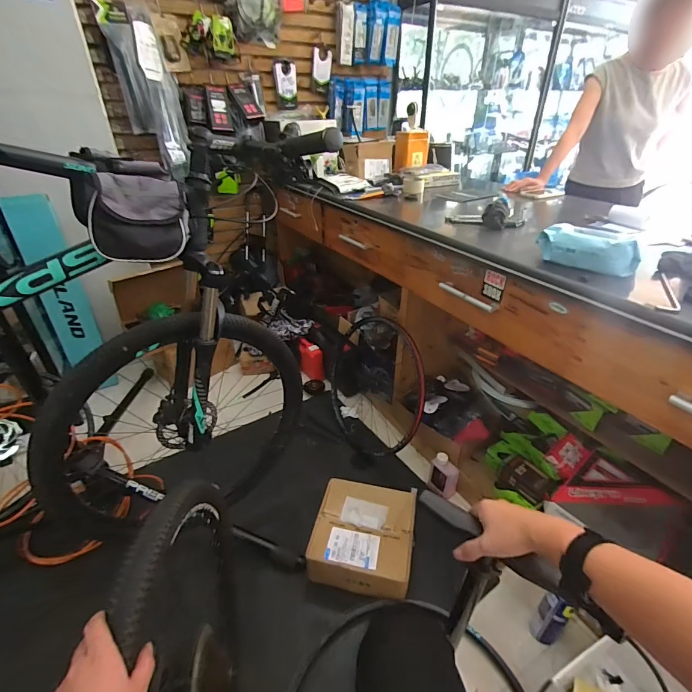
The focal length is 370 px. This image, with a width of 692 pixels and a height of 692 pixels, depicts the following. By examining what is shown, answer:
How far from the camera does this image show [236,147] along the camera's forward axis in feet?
2.502

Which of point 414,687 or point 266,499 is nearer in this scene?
point 414,687

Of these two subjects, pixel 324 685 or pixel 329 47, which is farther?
pixel 329 47

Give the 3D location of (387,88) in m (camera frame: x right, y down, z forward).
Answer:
(0.247, -1.541, 2.243)

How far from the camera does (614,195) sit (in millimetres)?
1712

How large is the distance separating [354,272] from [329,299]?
31.0 cm

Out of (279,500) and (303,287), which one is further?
(303,287)

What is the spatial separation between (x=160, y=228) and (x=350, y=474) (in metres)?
0.984

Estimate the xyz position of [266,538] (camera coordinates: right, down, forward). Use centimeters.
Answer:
(-23.4, 56.9, 110.9)

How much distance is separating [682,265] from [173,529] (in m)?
1.077

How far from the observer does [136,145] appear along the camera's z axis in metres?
1.834

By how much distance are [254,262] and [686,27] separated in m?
2.074

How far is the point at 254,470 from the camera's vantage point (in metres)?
1.162

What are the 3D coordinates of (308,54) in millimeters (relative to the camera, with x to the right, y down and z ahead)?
(-199, -1565, 2009)

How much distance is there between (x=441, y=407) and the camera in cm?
136.2

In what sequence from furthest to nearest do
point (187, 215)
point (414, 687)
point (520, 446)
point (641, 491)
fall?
point (520, 446) > point (641, 491) > point (187, 215) > point (414, 687)

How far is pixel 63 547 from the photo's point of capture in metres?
1.129

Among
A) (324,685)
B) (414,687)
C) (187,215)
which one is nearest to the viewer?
(414,687)

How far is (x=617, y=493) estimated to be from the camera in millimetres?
1043

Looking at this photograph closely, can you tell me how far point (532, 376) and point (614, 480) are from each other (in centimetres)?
36.0

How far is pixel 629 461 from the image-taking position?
1021mm

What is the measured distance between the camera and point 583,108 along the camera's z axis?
5.206 feet

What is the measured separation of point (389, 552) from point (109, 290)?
1.686 metres
